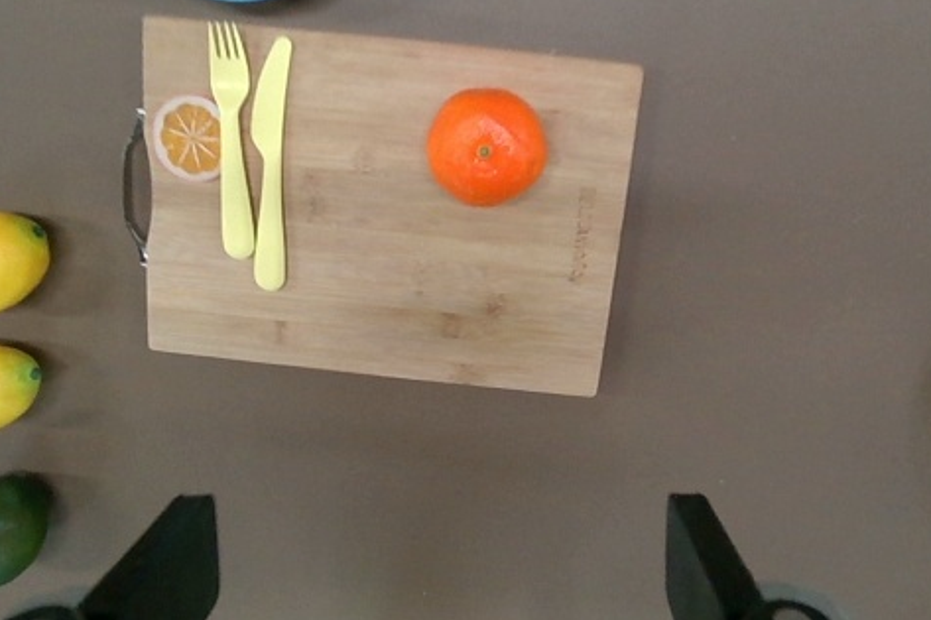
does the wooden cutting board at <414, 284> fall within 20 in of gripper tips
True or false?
true

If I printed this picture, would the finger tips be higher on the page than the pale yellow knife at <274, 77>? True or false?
False.

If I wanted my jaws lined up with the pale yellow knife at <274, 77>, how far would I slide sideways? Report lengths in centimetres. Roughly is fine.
Estimate: 13 cm left.

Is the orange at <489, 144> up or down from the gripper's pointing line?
You'd move up.

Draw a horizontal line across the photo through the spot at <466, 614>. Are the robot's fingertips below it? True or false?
False.

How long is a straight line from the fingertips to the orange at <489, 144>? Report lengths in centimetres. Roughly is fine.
Around 31 cm, I'd say.

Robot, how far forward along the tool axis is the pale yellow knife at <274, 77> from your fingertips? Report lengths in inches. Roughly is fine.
Approx. 14 in.

